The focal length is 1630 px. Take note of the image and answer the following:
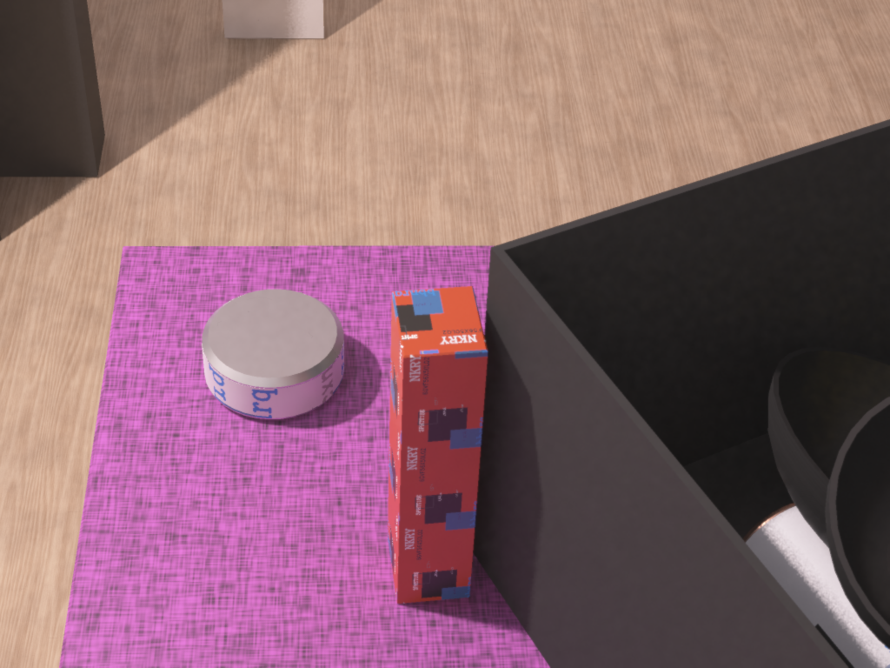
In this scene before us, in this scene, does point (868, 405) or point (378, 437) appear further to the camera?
point (378, 437)

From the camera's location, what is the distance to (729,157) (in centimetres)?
237.4

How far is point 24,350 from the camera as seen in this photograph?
2.036m

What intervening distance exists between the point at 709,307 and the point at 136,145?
5.292 feet

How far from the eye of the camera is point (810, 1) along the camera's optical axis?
268.9 cm

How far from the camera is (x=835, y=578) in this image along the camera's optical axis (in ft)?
2.677

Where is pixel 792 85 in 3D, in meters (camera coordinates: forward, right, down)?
(2.512, 0.535, -0.382)

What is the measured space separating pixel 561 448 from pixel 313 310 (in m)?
0.281

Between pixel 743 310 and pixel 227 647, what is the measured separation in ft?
1.077

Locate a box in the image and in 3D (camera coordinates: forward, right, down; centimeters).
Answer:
[435,440], at (79.2, -0.5, 5.2)

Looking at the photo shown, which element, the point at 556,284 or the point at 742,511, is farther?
the point at 742,511

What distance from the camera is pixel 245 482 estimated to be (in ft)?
3.076

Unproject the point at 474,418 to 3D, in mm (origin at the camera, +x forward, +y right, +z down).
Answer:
(785, 14, 41)

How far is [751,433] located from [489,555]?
189mm

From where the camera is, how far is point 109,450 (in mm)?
951

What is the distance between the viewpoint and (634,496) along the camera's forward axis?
700mm

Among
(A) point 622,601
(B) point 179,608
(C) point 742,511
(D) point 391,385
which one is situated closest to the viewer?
(A) point 622,601

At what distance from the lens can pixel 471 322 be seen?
0.768 meters
